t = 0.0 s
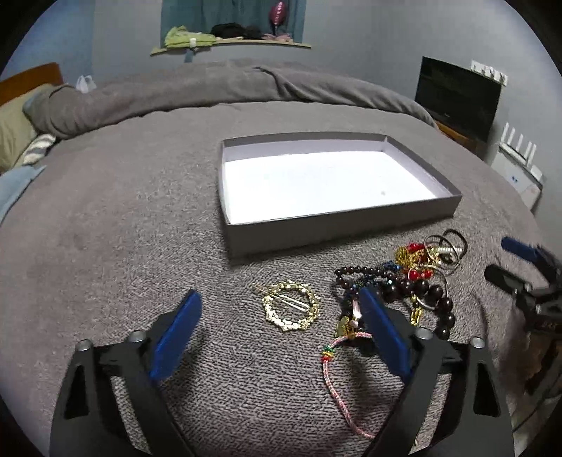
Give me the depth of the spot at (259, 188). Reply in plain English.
It's about 0.253m away.
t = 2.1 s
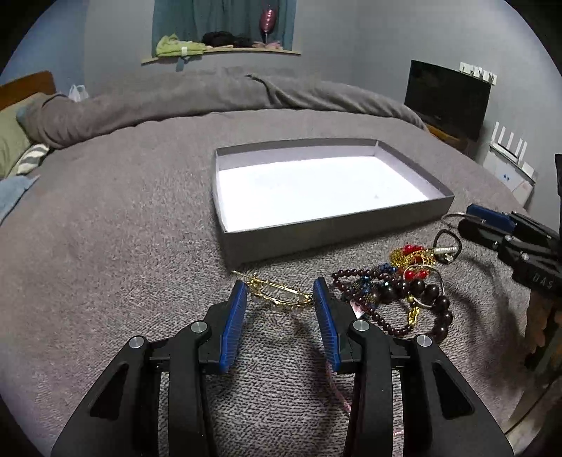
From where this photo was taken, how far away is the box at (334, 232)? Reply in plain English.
Its depth is about 0.183m.
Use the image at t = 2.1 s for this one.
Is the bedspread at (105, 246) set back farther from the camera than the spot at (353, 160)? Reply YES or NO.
NO.
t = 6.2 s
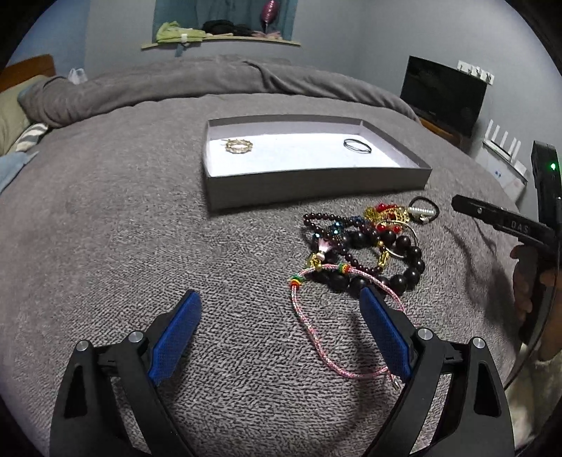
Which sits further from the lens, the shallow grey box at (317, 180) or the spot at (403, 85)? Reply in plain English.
The spot at (403, 85) is further.
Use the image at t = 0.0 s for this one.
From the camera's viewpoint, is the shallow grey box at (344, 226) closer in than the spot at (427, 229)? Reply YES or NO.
YES.
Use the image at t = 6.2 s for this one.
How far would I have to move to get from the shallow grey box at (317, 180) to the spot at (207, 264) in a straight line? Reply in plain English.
About 0.125m apart.
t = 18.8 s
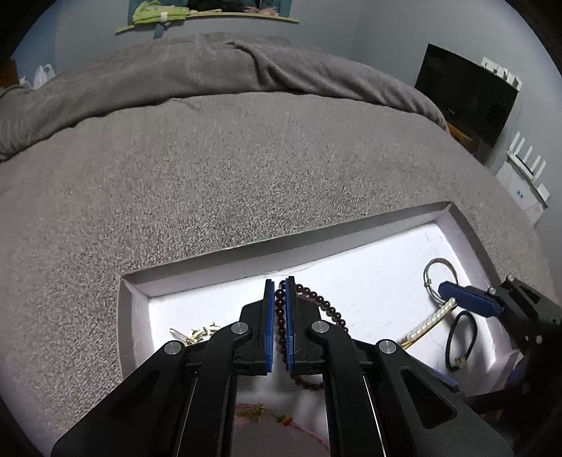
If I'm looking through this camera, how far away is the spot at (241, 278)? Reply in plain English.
0.142m, roughly.
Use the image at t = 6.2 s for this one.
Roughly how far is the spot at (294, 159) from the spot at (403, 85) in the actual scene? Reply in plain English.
Somewhere around 1.806m.
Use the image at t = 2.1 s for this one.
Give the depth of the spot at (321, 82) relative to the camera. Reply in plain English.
It's roughly 0.685m from the lens.
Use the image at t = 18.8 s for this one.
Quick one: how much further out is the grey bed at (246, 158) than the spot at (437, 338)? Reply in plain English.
0.111m farther.
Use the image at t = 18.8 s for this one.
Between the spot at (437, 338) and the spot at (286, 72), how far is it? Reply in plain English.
Approximately 0.546m.
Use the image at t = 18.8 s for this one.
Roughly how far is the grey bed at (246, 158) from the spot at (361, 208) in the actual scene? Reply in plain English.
It comes to 0.139m.
